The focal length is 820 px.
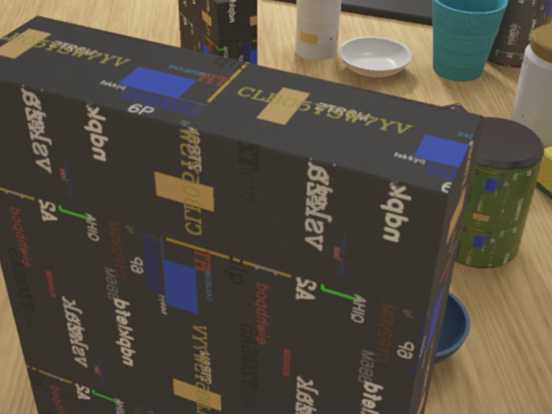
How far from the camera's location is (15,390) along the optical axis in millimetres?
583

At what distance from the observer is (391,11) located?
3.542ft

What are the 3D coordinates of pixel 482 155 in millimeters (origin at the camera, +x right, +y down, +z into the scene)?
(160, -40, 633)

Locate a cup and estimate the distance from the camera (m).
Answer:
(463, 30), 0.907 m

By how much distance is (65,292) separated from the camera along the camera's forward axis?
38.8 centimetres

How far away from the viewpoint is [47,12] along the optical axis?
1081 mm

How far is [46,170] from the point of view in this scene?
1.129 ft

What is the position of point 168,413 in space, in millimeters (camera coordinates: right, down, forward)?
(-54, 103, 411)

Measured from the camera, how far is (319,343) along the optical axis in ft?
1.103

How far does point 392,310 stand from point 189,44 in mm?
509

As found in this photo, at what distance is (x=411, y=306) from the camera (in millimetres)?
304

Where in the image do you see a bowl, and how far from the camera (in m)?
[375, 55], 0.993 m

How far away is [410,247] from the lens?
28.9cm

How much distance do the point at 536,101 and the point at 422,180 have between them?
1.931ft
